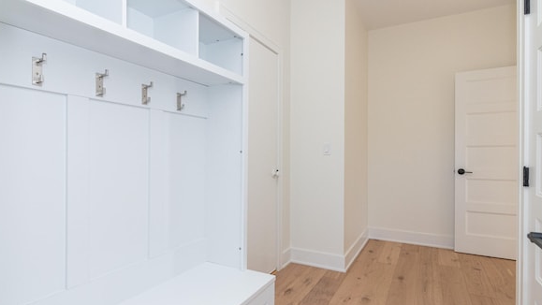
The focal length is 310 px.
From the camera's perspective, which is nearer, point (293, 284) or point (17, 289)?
point (17, 289)

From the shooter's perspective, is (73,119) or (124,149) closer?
(73,119)

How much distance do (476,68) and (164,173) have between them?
368cm

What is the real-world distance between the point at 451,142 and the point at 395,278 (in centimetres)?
186

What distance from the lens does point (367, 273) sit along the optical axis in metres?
2.85

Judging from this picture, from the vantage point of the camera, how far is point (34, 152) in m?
1.00

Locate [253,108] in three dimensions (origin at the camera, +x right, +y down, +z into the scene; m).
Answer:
(-0.15, -0.36, 2.53)

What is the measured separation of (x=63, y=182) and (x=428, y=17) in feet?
13.4

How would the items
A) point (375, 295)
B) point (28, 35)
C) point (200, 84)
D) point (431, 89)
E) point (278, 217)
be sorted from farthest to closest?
point (431, 89), point (278, 217), point (375, 295), point (200, 84), point (28, 35)

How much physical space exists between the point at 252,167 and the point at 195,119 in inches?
36.9

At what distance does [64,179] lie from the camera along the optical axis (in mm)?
1081

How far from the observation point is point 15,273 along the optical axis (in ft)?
3.13

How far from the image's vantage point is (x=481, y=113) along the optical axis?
3382 millimetres

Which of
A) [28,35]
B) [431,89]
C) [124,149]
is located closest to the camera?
[28,35]

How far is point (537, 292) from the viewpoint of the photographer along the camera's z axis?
1.27 metres

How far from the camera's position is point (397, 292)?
2.47 m

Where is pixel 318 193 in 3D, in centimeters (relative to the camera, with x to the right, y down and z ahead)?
(47, 40, 304)

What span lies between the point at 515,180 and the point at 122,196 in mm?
3785

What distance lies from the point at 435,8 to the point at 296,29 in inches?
65.9

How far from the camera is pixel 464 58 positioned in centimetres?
360

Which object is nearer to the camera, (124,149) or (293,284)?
(124,149)

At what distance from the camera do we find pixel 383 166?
4.01 metres

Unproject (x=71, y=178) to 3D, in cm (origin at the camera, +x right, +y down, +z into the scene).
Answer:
(-71, 9, 110)
